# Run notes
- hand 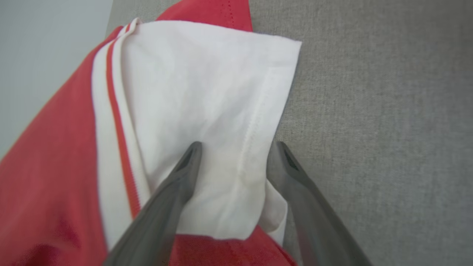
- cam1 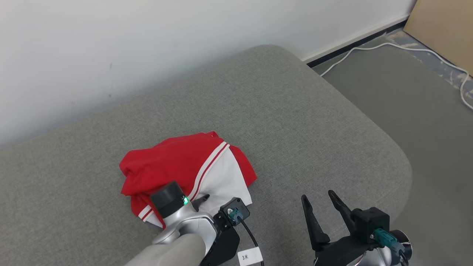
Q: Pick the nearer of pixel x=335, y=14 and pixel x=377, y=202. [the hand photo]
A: pixel x=377, y=202
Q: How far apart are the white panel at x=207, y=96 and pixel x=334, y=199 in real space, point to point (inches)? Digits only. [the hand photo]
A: 3.6
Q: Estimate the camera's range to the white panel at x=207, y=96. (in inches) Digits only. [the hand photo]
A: 4.3
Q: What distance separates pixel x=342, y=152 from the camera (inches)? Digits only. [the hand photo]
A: 3.7
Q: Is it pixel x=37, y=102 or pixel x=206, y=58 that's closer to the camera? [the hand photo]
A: pixel x=206, y=58
